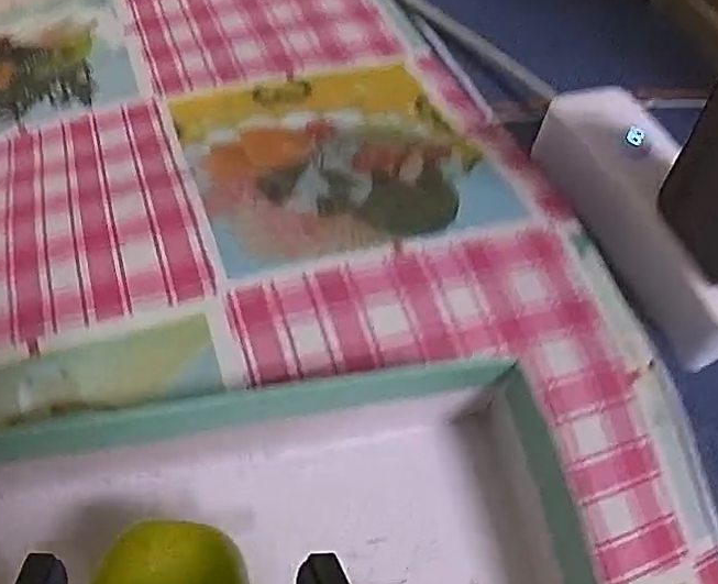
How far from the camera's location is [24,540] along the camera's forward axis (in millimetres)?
158

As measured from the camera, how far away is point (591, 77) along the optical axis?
32.6cm

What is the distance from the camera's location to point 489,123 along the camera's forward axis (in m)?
0.288

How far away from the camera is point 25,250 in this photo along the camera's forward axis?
21.4 centimetres

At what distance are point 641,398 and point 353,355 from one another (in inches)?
3.85

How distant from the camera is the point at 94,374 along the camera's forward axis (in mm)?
187

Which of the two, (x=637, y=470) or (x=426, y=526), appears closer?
(x=426, y=526)

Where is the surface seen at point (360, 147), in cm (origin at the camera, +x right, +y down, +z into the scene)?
(0.2, -5.6, 26.2)

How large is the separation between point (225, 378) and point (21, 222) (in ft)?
0.337

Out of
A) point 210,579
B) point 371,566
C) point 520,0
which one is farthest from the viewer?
point 520,0

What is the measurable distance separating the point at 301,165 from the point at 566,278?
0.104 meters

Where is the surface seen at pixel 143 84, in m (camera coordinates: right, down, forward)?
(-0.092, -0.097, 0.286)

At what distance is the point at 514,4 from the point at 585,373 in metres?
0.243

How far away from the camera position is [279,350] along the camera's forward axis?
0.655 ft

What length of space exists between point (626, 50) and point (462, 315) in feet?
0.785

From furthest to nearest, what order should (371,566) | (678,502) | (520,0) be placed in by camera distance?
(520,0) > (678,502) > (371,566)

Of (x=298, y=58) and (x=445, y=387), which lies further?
(x=298, y=58)

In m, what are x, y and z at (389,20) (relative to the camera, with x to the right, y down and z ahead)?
(0.022, -0.139, 0.328)

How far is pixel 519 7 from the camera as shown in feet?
1.182

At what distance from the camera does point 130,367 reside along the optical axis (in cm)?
19.0

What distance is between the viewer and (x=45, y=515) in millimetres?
163

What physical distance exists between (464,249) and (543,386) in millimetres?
53

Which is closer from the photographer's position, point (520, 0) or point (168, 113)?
point (168, 113)
